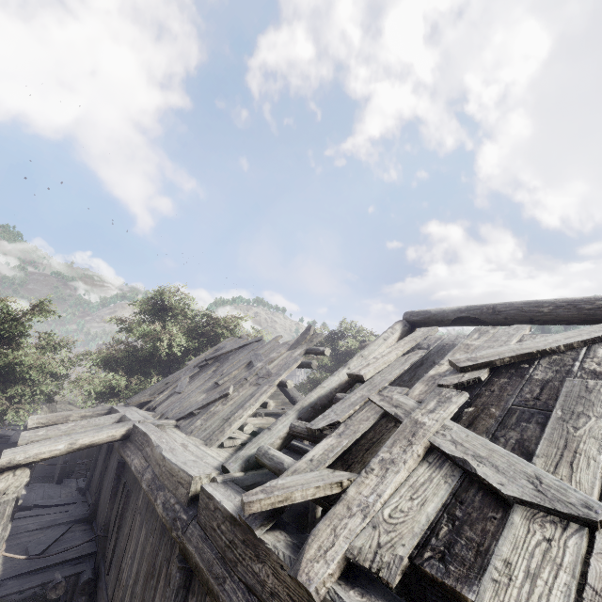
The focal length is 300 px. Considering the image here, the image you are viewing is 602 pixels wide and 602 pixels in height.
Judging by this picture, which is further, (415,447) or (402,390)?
(402,390)

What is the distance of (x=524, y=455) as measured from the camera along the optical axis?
2.52 meters

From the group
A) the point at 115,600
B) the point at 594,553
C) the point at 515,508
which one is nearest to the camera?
the point at 594,553

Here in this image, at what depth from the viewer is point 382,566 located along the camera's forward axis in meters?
2.03

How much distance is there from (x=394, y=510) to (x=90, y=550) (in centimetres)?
884

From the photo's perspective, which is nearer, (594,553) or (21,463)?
(594,553)

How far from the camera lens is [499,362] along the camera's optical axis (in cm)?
386

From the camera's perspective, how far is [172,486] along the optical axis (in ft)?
15.3

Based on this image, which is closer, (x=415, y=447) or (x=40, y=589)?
(x=415, y=447)

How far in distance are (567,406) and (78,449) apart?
896 cm

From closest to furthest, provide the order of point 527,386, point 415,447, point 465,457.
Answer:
1. point 465,457
2. point 415,447
3. point 527,386

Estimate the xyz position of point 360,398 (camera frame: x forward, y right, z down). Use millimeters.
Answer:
(4281, 850, 1385)

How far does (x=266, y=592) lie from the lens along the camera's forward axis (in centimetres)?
246

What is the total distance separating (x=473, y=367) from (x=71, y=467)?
2940 cm

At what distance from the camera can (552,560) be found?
68.4 inches

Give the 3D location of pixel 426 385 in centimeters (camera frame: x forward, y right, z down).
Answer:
(408, 170, 114)

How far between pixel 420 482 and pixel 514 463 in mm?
741

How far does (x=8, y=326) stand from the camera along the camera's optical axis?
1541 centimetres

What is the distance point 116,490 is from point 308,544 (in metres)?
7.03

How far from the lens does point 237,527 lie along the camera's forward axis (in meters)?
2.99

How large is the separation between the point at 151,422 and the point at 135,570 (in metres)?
3.30

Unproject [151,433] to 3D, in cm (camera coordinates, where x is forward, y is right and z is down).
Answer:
(670, -332, 294)

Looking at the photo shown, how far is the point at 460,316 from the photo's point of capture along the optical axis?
20.6ft
